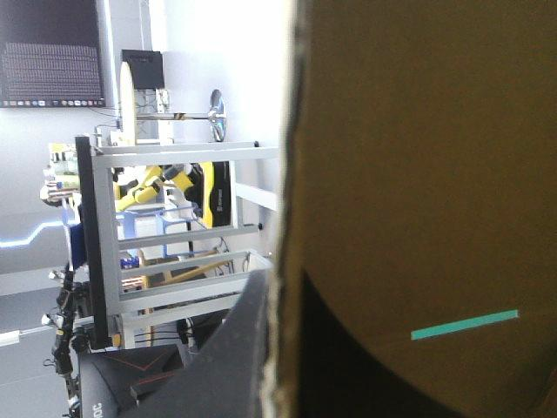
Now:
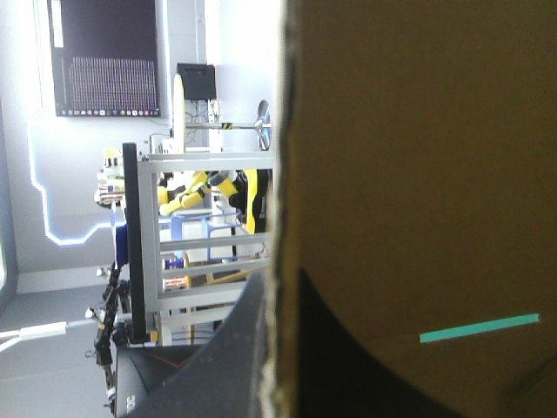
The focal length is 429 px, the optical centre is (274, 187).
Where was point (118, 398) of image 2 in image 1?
[83, 406]
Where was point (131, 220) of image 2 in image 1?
[88, 218]
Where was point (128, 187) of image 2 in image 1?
[83, 184]
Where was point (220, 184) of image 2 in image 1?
[175, 177]
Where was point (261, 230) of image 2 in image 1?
[219, 224]
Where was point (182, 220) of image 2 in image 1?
[134, 216]
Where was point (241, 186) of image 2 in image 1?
[196, 179]
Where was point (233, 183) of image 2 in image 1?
[188, 176]
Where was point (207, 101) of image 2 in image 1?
[155, 90]
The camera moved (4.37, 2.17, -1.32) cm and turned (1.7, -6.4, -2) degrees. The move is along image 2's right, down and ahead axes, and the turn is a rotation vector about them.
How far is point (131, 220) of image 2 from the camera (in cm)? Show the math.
Same point in image 1: (88, 218)
Lens distortion: small
With the camera's turn undone = (88, 218) rotated by (-1.7, 6.4, 2) degrees = (141, 224)
Disparity in x = 141 − 131 = 10 px
Pixels from centre = 141 − 274 = -133 px
Depth = (focal length × move right − pixels from centre × move ahead) / disparity = (429 × 4.37 − (-133) × (-1.32)) / 10 = (1874.73 − 175.56) / 10 = 1699.17 / 10 = 169.9 cm
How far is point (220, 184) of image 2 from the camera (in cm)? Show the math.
Same point in image 1: (175, 177)
Lens distortion: small
With the camera's turn undone = (175, 177) rotated by (-1.7, 6.4, 2) degrees = (225, 187)
Disparity in x = 225 − 220 = 5 px, too small to triangulate
Depth ≈ 354.8 cm
